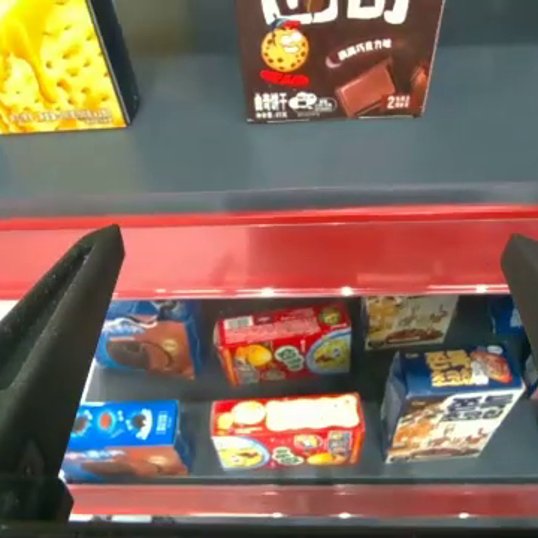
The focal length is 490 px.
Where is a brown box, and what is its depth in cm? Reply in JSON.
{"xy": [335, 53], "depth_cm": 22.7}
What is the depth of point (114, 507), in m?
0.57
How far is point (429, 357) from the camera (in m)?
0.46
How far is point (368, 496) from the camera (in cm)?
55.1
